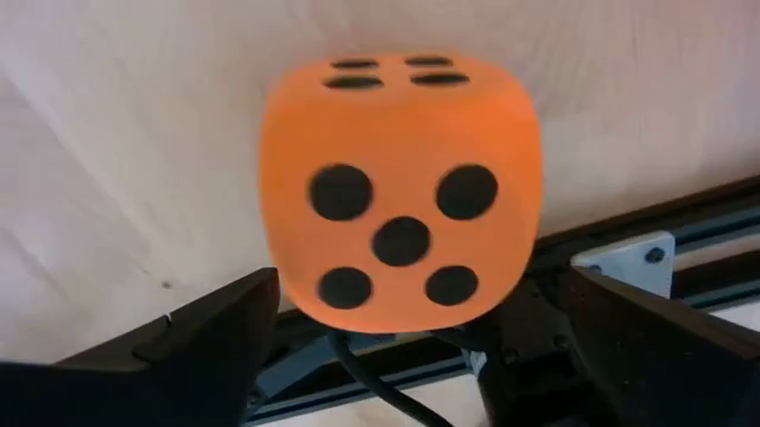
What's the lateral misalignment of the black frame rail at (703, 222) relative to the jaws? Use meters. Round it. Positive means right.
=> 0.15
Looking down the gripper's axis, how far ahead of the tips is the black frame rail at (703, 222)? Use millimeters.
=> 81
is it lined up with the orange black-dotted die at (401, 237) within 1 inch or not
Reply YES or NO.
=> YES
